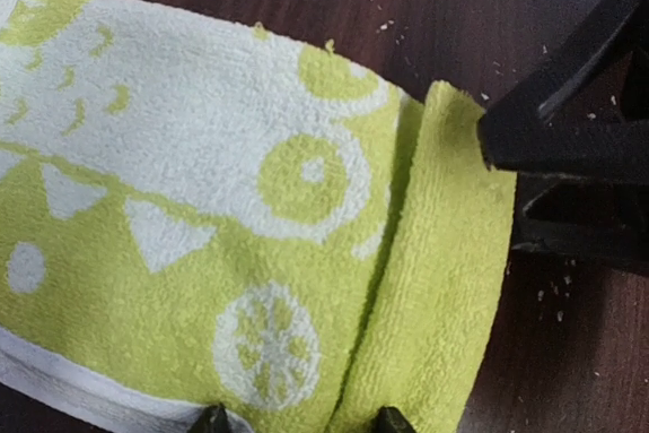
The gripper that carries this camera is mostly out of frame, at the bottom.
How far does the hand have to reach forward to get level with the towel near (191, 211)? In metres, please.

0.03 metres.

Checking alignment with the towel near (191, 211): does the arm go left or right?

Left.

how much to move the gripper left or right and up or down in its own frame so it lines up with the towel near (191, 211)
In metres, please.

0.03 metres left; 0.05 metres up.

